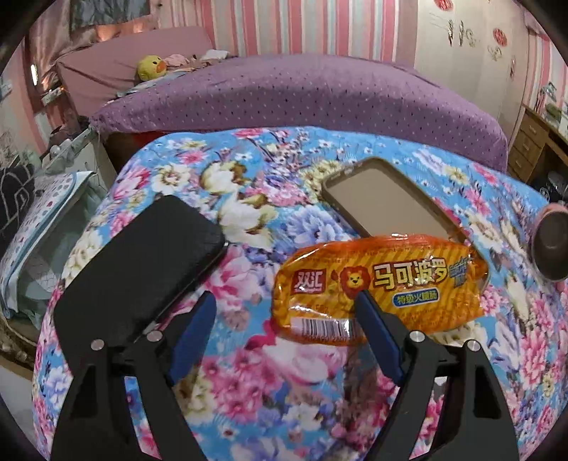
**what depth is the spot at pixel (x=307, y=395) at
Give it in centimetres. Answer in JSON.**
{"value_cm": 8.6}

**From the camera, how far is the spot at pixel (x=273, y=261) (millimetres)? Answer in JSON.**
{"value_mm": 135}

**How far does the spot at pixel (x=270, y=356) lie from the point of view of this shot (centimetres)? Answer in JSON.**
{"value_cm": 10.0}

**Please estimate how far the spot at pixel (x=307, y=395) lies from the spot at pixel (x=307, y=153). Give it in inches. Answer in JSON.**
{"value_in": 7.7}

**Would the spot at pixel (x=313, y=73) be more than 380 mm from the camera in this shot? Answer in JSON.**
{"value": true}

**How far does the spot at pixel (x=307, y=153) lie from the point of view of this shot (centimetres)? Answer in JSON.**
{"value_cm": 20.2}

